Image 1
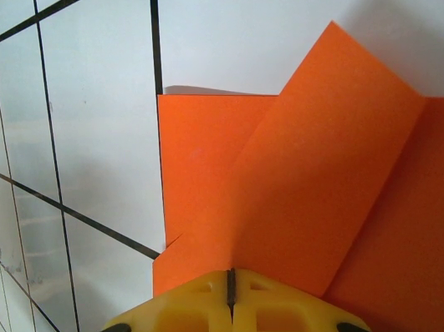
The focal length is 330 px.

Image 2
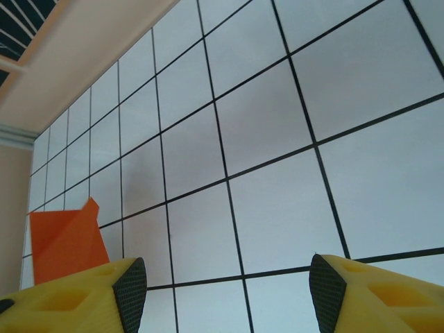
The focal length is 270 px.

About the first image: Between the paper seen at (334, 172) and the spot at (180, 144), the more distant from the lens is the spot at (180, 144).
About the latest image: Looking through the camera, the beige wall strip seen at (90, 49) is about 51.4 centimeters away.
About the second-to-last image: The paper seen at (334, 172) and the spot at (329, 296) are 2.9 centimeters apart.
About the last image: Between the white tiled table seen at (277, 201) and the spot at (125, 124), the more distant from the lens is the spot at (125, 124).
